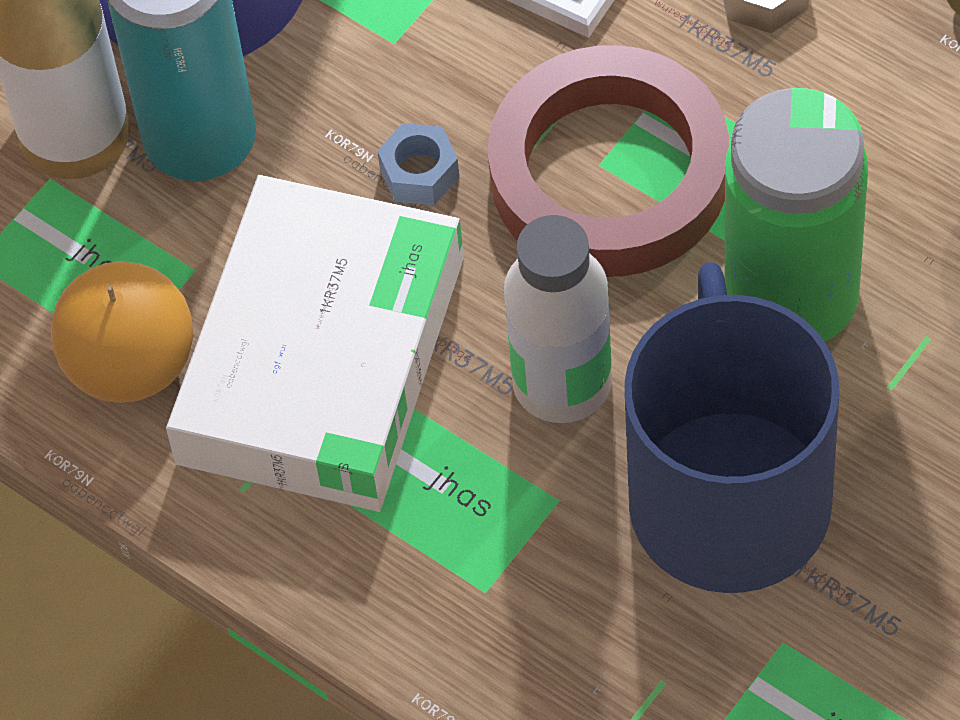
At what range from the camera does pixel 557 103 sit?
68.21 inches

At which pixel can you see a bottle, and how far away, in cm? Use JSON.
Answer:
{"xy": [558, 322], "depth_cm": 159.4}

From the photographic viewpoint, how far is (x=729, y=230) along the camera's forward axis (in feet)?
5.33

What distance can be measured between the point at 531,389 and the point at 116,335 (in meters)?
0.18

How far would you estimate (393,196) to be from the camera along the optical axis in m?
1.73

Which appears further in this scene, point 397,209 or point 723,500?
point 397,209

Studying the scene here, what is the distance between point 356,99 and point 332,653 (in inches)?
11.10

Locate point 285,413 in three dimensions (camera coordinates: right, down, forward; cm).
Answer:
(-8.4, 2.3, 163.7)

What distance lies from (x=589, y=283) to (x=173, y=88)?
0.21 metres

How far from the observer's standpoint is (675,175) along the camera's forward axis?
5.666 feet

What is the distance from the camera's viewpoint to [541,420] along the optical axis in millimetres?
1669

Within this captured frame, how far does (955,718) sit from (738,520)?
128mm

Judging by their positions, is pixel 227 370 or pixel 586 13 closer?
pixel 227 370

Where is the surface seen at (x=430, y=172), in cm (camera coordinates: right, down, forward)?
(-2.2, -8.5, 171.5)

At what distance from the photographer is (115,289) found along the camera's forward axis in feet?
5.40

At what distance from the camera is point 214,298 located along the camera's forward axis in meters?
1.67

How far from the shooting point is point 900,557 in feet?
5.34

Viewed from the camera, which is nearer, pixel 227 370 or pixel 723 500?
pixel 723 500

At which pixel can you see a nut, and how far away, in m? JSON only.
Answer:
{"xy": [411, 146], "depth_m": 1.732}
